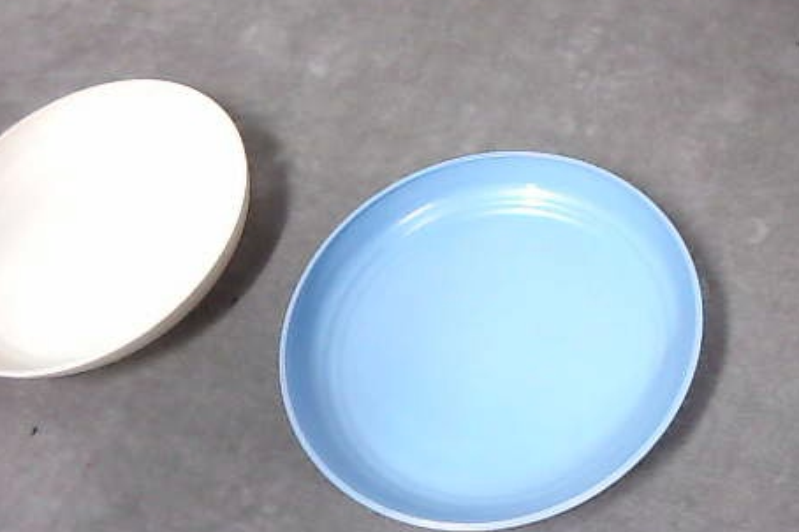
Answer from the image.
Can you estimate how wide the blue plate located at (491, 339) actually is? Round it. 20 cm
Check which of the white plate located at (87, 224) and the blue plate located at (491, 339) is farther from the camera. the white plate
